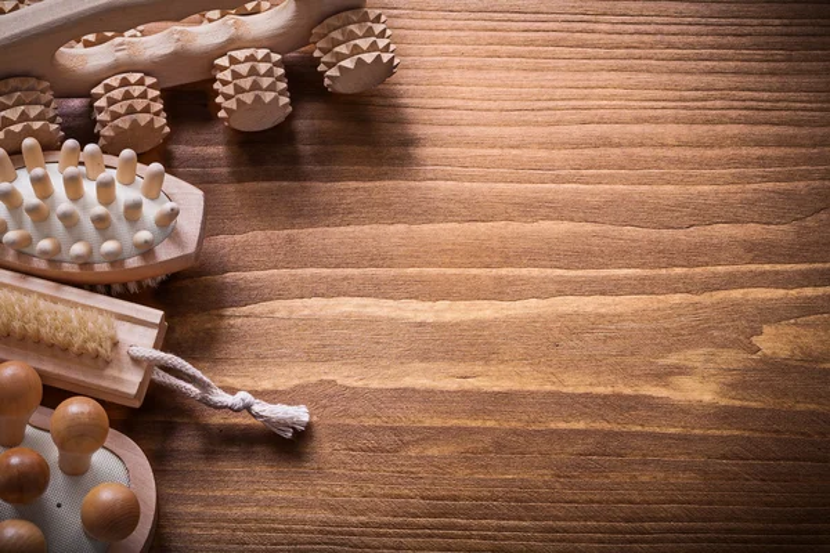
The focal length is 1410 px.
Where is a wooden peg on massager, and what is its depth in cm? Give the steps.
Pixel: (78, 433)
Opposite edges: (71, 474), (85, 397)
Size in pixels = √((85 − 71)² + (474 − 397)²) = 78 px
Real size ≈ 3.1 cm
Depth = focal length × real size / size in pixels = 1410 × 3.1 / 78 = 56.0 cm
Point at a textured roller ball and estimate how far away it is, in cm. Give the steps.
Pixel: (354, 51)
Opposite edges: (353, 10), (356, 93)
Size in pixels = √((356 − 353)² + (93 − 10)²) = 83 px
Real size ≈ 3.9 cm
Depth = focal length × real size / size in pixels = 1410 × 3.9 / 83 = 66.3 cm
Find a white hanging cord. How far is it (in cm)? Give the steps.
Pixel: (216, 396)
Opposite edges: (127, 351), (305, 429)
Size in pixels = √((305 − 127)² + (429 − 351)²) = 194 px
Real size ≈ 8.4 cm
Depth = focal length × real size / size in pixels = 1410 × 8.4 / 194 = 61.1 cm
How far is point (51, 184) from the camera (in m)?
0.615
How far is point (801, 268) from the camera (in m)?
0.675
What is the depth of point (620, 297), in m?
0.656
